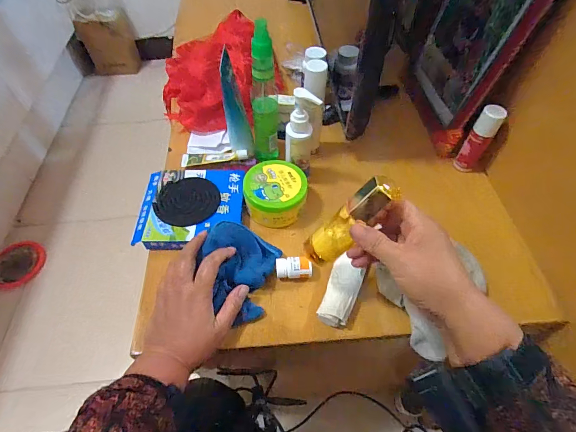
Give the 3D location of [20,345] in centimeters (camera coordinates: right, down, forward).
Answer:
(-84.4, 40.7, 105.6)

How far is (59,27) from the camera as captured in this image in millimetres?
1605

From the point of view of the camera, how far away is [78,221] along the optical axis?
1.327 metres

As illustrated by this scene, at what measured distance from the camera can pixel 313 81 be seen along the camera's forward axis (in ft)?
1.635

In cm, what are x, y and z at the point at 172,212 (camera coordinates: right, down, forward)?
(-17.3, -0.5, 50.3)

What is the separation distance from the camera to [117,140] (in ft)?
5.109

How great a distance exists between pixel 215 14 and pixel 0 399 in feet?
3.766

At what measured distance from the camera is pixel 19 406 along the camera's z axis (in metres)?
0.887

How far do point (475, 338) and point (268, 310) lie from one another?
24.8 cm

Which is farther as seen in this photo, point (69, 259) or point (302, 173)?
point (69, 259)

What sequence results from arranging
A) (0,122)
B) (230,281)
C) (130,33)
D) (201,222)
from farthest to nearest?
(130,33) → (0,122) → (201,222) → (230,281)

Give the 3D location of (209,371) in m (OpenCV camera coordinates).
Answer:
(-0.133, 0.265, 0.572)

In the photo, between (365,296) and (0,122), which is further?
(0,122)

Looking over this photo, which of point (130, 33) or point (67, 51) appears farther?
point (130, 33)

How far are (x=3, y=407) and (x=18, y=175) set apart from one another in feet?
2.619

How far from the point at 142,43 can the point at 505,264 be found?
2195 millimetres

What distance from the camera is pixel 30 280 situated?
1.165 metres

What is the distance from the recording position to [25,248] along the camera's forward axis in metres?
1.193

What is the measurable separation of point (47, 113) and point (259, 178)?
1.585m

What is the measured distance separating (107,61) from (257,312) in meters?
2.009

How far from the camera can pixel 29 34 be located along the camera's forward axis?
142.0 centimetres

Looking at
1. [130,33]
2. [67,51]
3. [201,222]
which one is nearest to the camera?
[201,222]

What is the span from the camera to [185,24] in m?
0.880
